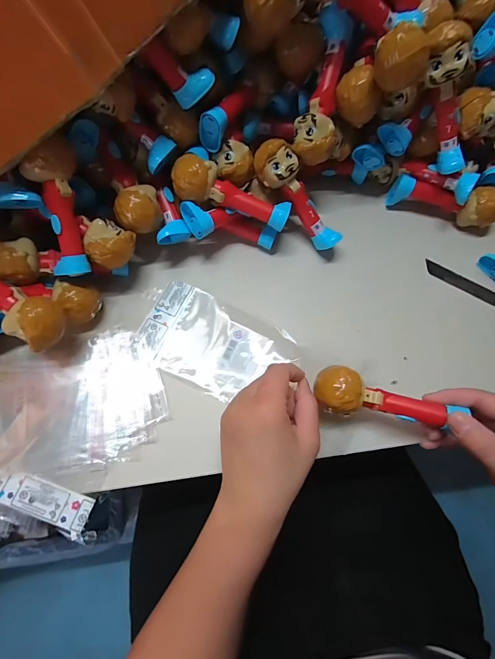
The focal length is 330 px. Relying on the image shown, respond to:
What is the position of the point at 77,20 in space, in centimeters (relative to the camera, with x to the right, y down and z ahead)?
(-10.9, -19.8, 20.8)

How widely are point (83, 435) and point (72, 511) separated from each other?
0.065 meters

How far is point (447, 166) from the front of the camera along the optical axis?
35.4 cm

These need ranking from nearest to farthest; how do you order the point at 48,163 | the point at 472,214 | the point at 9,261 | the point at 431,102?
1. the point at 48,163
2. the point at 9,261
3. the point at 431,102
4. the point at 472,214

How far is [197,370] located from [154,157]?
213 mm

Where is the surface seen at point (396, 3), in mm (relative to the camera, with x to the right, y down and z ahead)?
(140, -306, 305)

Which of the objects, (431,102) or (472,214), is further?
(472,214)

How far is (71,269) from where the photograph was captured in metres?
0.303

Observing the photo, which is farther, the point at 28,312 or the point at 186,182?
the point at 186,182

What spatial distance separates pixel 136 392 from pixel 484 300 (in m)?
0.395

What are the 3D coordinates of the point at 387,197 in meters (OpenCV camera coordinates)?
(0.174, -0.163, 0.404)

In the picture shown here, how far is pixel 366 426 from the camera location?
311 mm

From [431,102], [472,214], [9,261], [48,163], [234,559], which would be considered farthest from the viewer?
[472,214]

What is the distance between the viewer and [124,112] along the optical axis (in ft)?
0.922

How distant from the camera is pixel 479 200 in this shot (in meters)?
0.368

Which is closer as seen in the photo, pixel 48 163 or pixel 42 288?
pixel 48 163

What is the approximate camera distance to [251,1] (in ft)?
0.854

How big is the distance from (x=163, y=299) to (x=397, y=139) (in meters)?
0.302

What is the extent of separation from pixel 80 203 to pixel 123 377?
178 millimetres

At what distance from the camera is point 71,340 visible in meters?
0.339

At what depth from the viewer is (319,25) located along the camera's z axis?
0.307 m

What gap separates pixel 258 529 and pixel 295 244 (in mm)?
290

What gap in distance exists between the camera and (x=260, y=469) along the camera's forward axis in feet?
0.764
